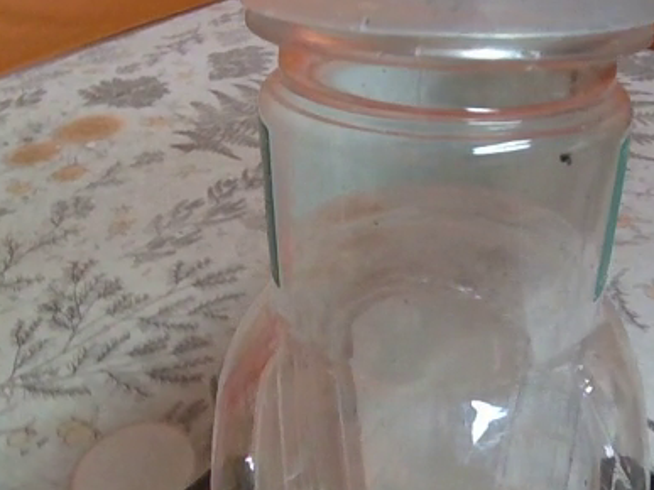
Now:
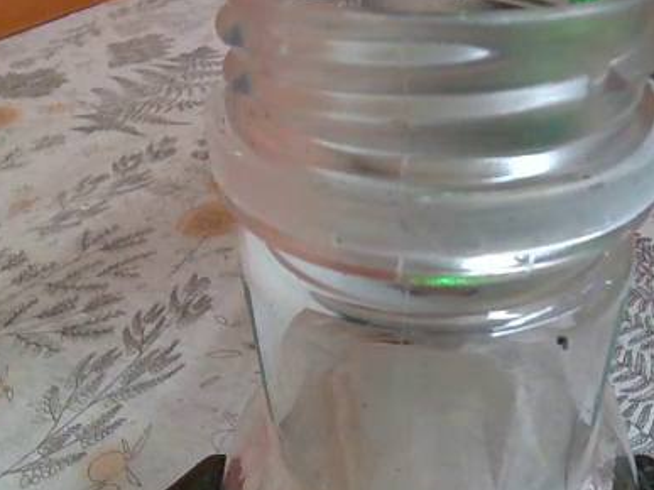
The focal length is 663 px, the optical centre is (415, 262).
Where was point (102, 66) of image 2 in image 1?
[202, 78]
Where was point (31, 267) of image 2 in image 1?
[125, 298]
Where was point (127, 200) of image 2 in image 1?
[221, 231]
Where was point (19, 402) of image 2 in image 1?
[108, 450]
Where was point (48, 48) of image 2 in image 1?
[152, 53]
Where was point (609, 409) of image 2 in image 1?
out of view
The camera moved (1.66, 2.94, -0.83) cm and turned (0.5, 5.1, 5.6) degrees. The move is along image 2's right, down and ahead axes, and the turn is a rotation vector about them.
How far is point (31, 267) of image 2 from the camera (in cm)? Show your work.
Same point in image 1: (125, 298)
Lens distortion: small
Corrected for the turn = (125, 298) rotated by (-0.5, -5.1, -5.6) degrees = (57, 338)
Shift in y = 338 - 267 = 71 px
Pixels from centre = 338 - 262 = 76 px
Depth = (focal length · move down - pixels from centre · move ahead) / shift = (663 · 2.94 - 76 · (-0.83)) / 71 = (1949.22 - (-63.08)) / 71 = 2012.3 / 71 = 28.3 cm
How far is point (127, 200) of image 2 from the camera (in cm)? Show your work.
Same point in image 1: (221, 231)
Lens distortion: small
Corrected for the turn = (221, 231) rotated by (-0.5, -5.1, -5.6) degrees = (153, 259)
Shift in y = 259 - 200 = 59 px
Pixels from centre = 259 - 262 = -3 px
Depth = (focal length · move down - pixels from centre · move ahead) / shift = (663 · 2.94 - (-3) · (-0.83)) / 59 = (1949.22 - 2.49) / 59 = 1946.73 / 59 = 33.0 cm
